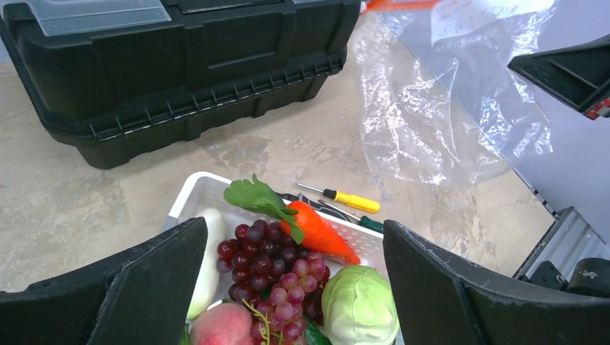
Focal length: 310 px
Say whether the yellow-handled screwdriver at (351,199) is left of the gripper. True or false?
False

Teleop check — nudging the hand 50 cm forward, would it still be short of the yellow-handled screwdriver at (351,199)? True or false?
False

